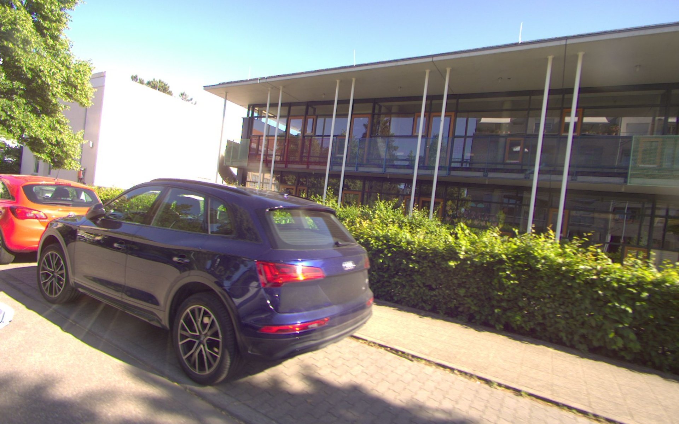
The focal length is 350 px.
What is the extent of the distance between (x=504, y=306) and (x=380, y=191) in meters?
12.3

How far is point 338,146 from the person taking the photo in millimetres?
16950

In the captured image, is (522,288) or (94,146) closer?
(522,288)

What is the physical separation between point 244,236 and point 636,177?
11.7m

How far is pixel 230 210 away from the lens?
120 inches

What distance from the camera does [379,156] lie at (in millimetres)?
14071

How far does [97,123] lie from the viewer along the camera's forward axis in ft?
73.2

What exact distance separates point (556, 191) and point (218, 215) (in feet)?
42.7

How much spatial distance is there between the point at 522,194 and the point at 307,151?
9187 mm

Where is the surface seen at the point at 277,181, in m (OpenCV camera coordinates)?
(-3.56, -2.16, 19.41)

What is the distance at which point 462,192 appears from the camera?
1595 cm

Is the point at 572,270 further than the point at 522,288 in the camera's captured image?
No

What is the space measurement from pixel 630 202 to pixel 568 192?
3276 mm

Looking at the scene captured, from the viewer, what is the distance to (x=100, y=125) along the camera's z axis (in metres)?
22.1

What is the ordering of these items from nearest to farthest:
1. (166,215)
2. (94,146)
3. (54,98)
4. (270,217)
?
(270,217), (166,215), (54,98), (94,146)

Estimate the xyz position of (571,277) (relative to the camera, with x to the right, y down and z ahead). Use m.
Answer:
(3.22, 0.76, 4.88)

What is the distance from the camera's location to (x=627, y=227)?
14.7 m

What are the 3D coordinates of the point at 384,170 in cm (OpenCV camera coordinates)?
(175, -196, 1394)

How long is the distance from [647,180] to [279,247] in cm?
1158

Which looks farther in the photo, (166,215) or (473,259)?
(473,259)

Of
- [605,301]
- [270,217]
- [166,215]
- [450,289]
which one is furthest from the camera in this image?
[450,289]

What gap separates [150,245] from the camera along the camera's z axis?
330 cm

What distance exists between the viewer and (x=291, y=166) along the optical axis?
54.1 feet
